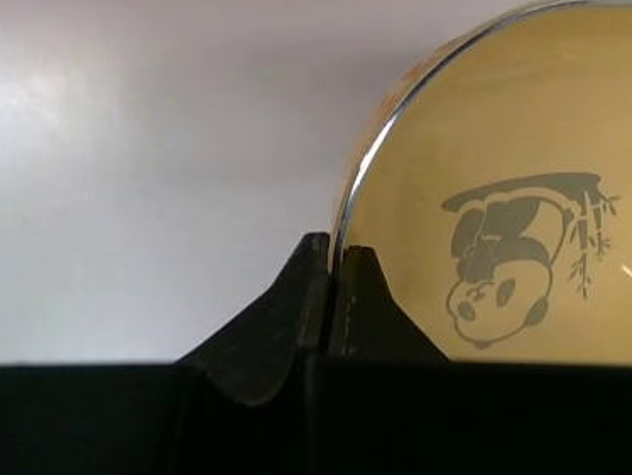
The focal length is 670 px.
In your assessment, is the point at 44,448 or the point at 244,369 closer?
the point at 44,448

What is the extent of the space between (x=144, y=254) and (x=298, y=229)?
7.0 centimetres

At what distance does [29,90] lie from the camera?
27.9 cm

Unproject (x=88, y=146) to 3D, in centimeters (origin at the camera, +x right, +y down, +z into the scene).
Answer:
(-9.7, -3.9, 28.9)

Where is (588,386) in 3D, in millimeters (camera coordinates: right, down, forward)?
(14, 8, 33)

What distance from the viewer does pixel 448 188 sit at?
16.1 centimetres

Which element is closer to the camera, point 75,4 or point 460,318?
point 460,318

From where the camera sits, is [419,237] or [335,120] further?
[335,120]

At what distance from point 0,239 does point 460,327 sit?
207mm

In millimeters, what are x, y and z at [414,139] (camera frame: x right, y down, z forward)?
(23, -23, 153)

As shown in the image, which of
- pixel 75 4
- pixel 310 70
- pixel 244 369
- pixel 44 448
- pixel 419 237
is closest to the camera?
pixel 44 448

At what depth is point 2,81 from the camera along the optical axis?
276 millimetres

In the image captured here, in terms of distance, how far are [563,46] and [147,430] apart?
14.8 centimetres

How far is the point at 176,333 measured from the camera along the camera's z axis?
0.32 m

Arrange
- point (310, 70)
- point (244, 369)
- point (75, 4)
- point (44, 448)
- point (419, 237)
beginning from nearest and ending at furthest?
point (44, 448) < point (244, 369) < point (419, 237) < point (75, 4) < point (310, 70)

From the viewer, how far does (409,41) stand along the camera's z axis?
1.020 feet

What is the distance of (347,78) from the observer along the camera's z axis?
308 millimetres

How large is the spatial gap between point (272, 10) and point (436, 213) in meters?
0.17

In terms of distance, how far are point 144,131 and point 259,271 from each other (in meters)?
0.08

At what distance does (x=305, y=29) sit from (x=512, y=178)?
0.17m

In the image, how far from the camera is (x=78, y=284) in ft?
0.99

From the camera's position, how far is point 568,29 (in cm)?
15.0

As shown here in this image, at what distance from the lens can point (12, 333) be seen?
299mm
